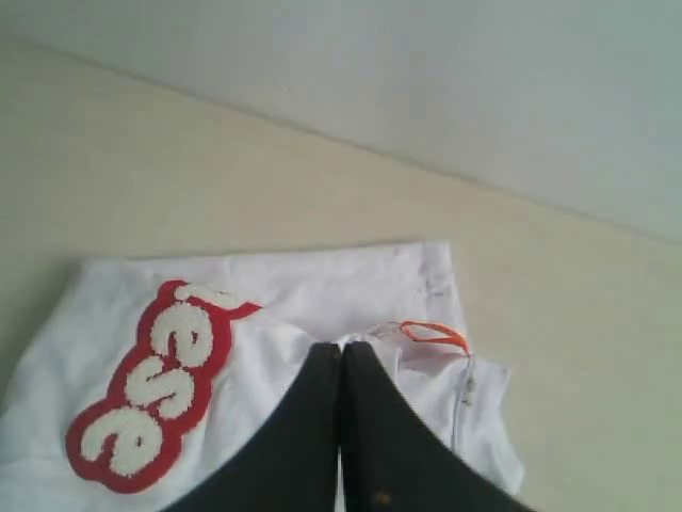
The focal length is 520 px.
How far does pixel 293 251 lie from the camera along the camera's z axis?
44.5cm

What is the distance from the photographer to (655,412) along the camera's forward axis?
36.4cm

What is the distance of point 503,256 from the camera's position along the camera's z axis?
17.48 inches

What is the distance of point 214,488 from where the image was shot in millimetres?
64

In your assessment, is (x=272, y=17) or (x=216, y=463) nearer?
(x=216, y=463)

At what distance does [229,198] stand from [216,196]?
0.041 feet

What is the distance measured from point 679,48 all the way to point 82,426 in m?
0.44

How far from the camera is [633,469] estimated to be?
0.34 metres

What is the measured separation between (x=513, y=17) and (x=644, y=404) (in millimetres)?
279

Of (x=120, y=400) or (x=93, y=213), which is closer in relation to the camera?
(x=120, y=400)

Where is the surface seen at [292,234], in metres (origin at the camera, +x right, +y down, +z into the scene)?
(-0.041, -0.001, 0.457)

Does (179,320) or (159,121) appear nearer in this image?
(179,320)

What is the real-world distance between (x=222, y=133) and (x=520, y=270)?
1.036ft

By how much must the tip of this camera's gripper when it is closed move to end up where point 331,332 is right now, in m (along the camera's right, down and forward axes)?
(-0.005, 0.041, 0.275)

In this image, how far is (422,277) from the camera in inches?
16.93

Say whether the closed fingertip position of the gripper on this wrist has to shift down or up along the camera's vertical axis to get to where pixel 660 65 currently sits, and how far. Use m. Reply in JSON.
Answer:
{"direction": "up", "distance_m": 0.140}

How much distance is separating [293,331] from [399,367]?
8.1 centimetres

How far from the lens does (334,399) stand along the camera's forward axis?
0.09 meters

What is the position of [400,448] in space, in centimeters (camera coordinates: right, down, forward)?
(0.9, 3.0, 7.5)

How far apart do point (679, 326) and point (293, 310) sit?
295mm

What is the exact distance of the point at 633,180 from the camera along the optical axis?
420 millimetres

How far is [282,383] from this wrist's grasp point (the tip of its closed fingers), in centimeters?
25.4

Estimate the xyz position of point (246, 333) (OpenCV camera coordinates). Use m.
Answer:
(-0.068, 0.072, 0.384)

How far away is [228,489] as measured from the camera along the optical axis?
0.06 metres

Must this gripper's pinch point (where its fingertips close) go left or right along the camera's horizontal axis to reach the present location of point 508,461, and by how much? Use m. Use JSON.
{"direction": "right", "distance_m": 0.110}
